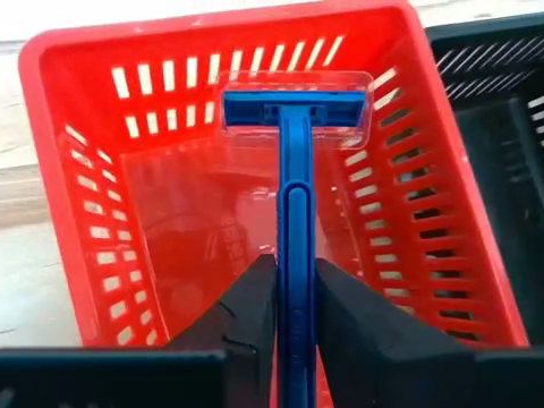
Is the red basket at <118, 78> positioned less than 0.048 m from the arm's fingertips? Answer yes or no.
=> no
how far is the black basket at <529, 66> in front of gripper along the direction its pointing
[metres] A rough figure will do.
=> approx. 0.08 m
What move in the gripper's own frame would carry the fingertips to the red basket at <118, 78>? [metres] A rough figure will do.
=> 0.05 m to the left, 0.05 m up and 0.02 m forward
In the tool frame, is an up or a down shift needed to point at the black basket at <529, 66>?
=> up
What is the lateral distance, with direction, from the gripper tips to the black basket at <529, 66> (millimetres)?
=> 109 mm to the right
